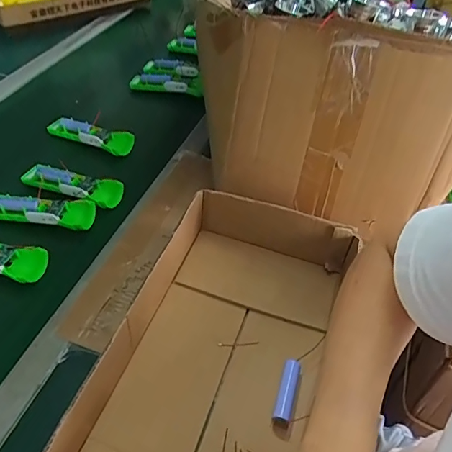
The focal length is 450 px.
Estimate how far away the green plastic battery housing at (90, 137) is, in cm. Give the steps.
Edge pixels: (47, 126), (133, 147)
True size ≈ 14.8 cm
Size in pixels = sqrt((133 - 47)^2 + (147 - 126)^2) = 89 px
Distance from the camera = focal length * true size / size in pixels = 450 * 14.8 / 89 = 74.8 cm
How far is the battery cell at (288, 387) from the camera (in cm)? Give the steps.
Edge pixels: (293, 359), (281, 422)
True size ≈ 6.7 cm
Size in pixels = sqrt((293 - 281)^2 + (422 - 359)^2) = 64 px
Distance from the camera = focal length * true size / size in pixels = 450 * 6.7 / 64 = 47.1 cm
